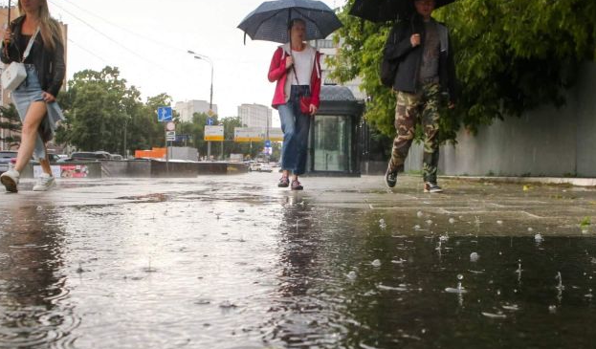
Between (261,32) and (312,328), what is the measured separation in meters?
9.85

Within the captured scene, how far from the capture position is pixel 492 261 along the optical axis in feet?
9.30

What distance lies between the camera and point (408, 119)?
800 centimetres

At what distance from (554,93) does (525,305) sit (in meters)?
14.6

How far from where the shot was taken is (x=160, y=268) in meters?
2.65

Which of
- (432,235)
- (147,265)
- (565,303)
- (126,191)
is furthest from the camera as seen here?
(126,191)

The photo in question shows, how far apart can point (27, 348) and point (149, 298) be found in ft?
1.84

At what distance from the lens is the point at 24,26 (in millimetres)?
7654

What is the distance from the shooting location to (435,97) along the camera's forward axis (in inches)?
312

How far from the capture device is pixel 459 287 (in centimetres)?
223

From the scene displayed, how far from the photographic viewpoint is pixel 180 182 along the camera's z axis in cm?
1447

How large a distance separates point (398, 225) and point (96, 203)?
3.15 metres

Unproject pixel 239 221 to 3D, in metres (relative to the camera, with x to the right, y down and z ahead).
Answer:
(-0.38, 0.30, 4.64)

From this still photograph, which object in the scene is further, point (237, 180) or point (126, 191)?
point (237, 180)

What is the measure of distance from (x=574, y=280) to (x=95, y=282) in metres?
1.60

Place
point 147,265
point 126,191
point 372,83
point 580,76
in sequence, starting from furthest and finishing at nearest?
1. point 372,83
2. point 580,76
3. point 126,191
4. point 147,265

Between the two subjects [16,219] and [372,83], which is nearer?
[16,219]

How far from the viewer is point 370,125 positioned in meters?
36.9

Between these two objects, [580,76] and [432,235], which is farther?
[580,76]

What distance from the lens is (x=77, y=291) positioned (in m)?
2.17

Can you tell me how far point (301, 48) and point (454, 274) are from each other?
6.91 meters

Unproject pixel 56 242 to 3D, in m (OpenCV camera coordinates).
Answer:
(-1.14, 0.32, 3.44)

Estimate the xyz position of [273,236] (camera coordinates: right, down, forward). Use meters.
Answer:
(-0.13, 0.33, 3.77)
